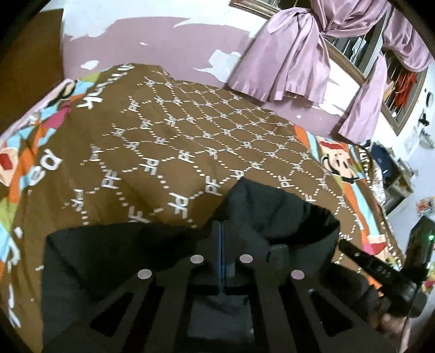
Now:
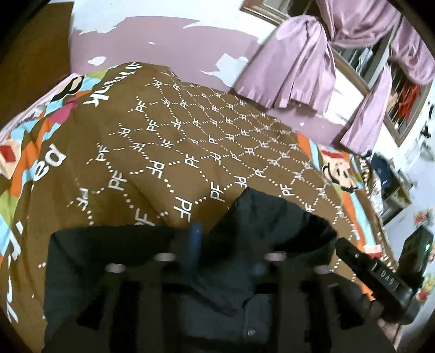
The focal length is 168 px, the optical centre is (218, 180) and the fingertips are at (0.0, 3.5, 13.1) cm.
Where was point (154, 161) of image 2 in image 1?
[147, 158]
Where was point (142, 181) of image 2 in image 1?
[136, 179]
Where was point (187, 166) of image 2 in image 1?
[181, 161]
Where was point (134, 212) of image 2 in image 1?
[127, 210]
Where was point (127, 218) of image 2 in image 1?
[120, 216]
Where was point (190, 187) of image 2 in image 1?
[185, 182]
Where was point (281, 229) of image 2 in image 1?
[281, 221]
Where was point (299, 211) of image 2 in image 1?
[299, 202]
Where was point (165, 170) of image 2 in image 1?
[159, 166]
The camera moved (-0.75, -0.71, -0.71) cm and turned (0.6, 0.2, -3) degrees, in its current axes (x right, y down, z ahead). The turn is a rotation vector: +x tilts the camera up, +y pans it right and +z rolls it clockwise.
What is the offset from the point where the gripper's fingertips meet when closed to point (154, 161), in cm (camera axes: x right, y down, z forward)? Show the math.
Same point in image 1: (147, 158)
Lens distortion: small
With the camera's turn undone = (147, 158) rotated by (-0.6, -0.2, 3) degrees = (148, 156)
Parallax in x = 148 - 154 = -6 px, too small to triangulate
Estimated depth ≈ 24.8 cm
Right of the camera ≈ -10.1 cm
Down from the camera ≈ -3.0 cm
Offset = (right, down, depth) - fingertips = (-10.1, -3.0, 24.8) - (0.0, 3.5, 13.1) = (-10.1, -6.5, 11.7) cm
Between the fingers? no
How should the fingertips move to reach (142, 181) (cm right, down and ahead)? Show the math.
Same point in image 1: (136, 179)
Lens distortion: small
With the camera's turn undone = (136, 179) rotated by (-0.6, -0.2, 3) degrees = (135, 176)
Parallax in x = 135 - 142 = -7 px, too small to triangulate
Estimated depth ≈ 21.4 cm
Right of the camera ≈ -10.4 cm
Down from the camera ≈ 0.2 cm
Offset = (right, down, depth) - fingertips = (-10.4, 0.2, 21.4) - (0.0, 3.5, 13.1) = (-10.4, -3.3, 8.3) cm
Between the fingers? no
